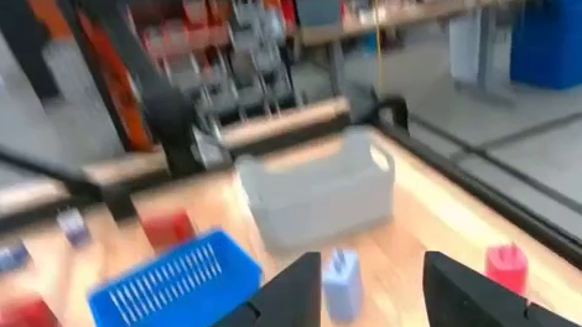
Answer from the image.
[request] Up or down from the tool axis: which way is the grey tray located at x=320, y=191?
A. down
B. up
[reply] A.
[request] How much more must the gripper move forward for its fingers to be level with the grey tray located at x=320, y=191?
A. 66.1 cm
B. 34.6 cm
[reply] B.
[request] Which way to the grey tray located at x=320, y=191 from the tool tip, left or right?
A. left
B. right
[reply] A.
